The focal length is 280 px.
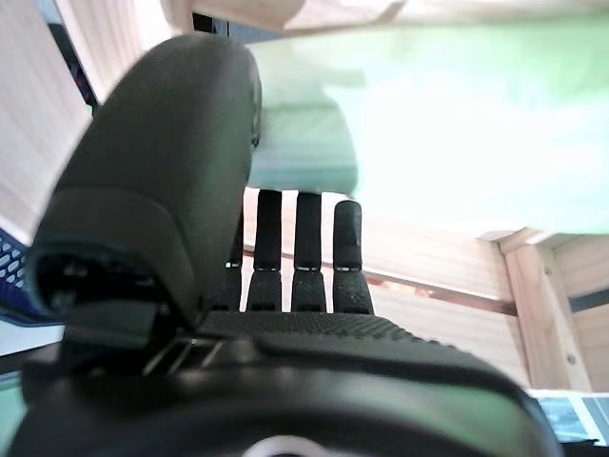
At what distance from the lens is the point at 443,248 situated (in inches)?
11.00

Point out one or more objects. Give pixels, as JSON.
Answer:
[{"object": "cabbage", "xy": [458, 132]}]
